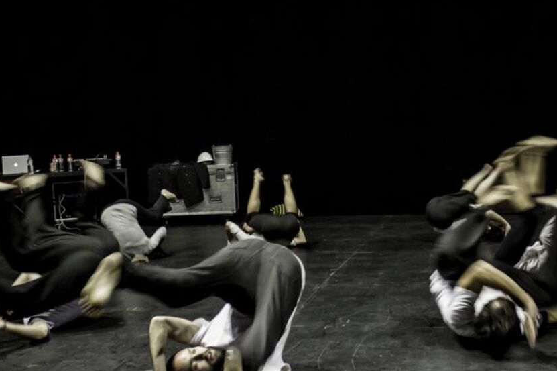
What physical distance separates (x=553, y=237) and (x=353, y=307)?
4.57 ft

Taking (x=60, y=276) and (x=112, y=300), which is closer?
(x=60, y=276)

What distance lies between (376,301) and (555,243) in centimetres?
135

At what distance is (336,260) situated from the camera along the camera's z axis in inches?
258

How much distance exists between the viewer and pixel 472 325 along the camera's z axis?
384cm

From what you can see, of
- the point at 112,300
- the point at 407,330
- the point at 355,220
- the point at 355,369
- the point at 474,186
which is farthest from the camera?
the point at 355,220

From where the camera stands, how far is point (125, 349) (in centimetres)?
409

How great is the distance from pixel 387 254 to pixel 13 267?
346cm

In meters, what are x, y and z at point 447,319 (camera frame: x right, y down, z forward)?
(0.92, 0.73, 3.96)

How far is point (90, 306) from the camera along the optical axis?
295cm

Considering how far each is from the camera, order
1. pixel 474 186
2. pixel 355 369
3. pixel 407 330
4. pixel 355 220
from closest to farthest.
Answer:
pixel 355 369 → pixel 407 330 → pixel 474 186 → pixel 355 220

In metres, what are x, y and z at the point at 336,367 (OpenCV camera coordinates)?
(0.29, 0.91, 3.64)

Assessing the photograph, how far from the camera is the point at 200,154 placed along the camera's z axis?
9944 mm

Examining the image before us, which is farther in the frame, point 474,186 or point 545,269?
point 474,186

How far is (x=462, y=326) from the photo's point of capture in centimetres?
390

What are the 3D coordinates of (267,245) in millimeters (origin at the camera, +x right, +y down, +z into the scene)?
(-47, 264, 3248)

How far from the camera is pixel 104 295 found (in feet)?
9.52

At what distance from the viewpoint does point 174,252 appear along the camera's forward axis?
24.3ft

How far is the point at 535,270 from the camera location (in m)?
4.14

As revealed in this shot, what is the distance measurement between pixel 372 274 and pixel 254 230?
1134 millimetres

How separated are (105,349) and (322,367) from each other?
1.27m

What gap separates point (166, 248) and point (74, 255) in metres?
3.37
